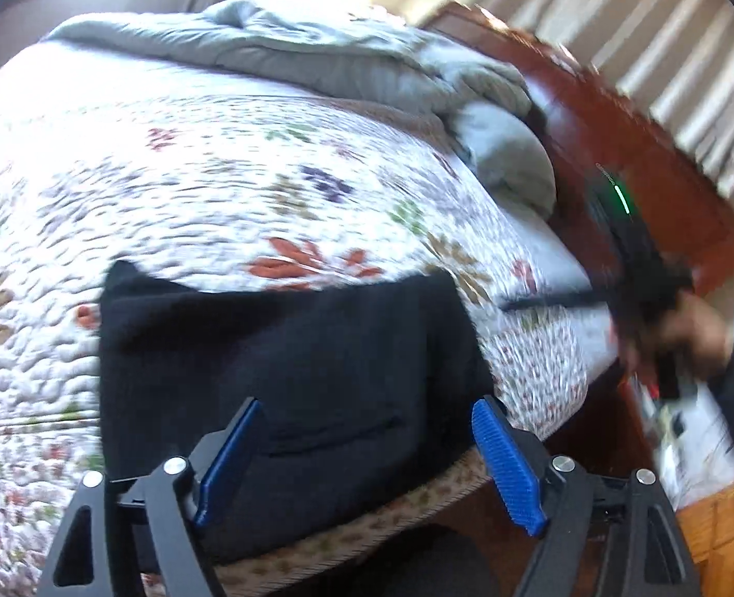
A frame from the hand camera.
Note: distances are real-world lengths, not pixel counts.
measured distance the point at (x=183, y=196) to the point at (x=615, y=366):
929 mm
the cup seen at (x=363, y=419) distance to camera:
Not in frame
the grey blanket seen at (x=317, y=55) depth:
645 mm
